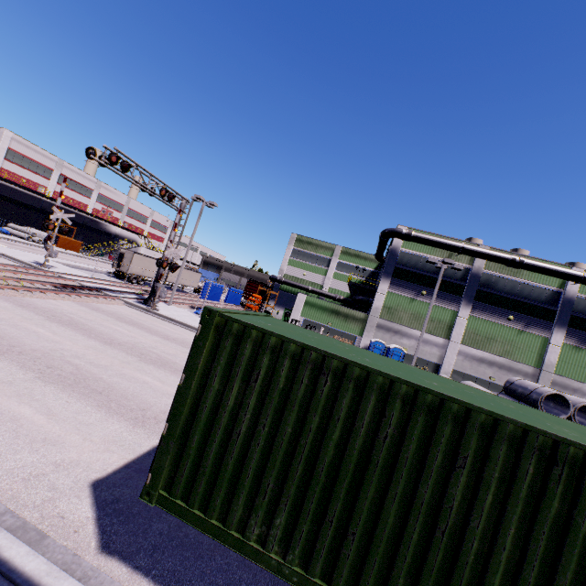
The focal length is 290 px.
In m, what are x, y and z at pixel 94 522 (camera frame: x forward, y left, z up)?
(4.34, 2.93, -3.39)

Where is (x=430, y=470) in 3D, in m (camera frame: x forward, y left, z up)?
(2.88, -1.35, -1.74)

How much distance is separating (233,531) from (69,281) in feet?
82.3

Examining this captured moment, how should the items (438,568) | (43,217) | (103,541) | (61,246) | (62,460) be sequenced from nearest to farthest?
(438,568)
(103,541)
(62,460)
(61,246)
(43,217)

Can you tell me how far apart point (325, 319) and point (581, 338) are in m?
23.4

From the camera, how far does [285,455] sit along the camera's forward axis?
10.6ft

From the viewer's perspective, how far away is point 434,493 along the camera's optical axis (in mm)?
2875

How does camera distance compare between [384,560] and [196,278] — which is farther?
[196,278]

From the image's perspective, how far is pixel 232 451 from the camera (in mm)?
3350

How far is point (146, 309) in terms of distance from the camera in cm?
2111

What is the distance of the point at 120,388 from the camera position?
862 centimetres

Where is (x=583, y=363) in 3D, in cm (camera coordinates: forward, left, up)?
(2642, -2622, -632)

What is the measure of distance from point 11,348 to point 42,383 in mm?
2562

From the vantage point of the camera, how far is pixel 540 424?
9.98 feet

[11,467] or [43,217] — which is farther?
[43,217]

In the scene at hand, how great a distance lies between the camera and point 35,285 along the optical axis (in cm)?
1750

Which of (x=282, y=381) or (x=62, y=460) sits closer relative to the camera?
(x=282, y=381)

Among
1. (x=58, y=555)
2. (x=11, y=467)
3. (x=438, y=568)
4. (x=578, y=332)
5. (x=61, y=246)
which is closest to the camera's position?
(x=438, y=568)

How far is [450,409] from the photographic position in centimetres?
289

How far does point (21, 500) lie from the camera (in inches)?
169

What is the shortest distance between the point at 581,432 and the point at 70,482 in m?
7.43

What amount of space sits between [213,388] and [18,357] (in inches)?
340

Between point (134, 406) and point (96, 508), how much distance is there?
3.58 m
